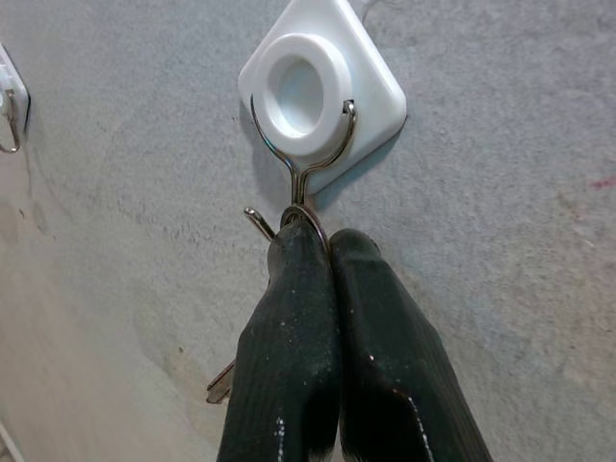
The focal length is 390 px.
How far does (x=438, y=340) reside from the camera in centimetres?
7.0

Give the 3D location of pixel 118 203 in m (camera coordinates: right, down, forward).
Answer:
(-0.095, -0.011, 0.193)

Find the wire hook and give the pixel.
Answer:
[296,183]

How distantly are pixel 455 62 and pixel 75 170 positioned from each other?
0.21m

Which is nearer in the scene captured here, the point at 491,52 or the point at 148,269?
the point at 491,52

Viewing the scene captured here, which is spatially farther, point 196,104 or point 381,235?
point 196,104

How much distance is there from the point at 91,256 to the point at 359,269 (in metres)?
0.20

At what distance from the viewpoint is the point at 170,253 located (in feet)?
0.57

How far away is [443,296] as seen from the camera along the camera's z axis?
9.5 centimetres

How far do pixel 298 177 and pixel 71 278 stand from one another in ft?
0.74

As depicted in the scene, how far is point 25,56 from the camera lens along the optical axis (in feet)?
0.69

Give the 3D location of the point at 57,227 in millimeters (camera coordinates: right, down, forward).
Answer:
(-165, 1, 253)

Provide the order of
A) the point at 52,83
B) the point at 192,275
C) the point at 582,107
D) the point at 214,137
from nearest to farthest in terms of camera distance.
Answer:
the point at 582,107, the point at 214,137, the point at 192,275, the point at 52,83

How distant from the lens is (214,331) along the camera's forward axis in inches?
6.65

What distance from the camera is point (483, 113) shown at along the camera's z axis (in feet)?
0.26

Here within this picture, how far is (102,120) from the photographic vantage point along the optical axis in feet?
0.59

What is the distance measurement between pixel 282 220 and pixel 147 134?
0.08 m

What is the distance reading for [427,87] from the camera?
0.09m
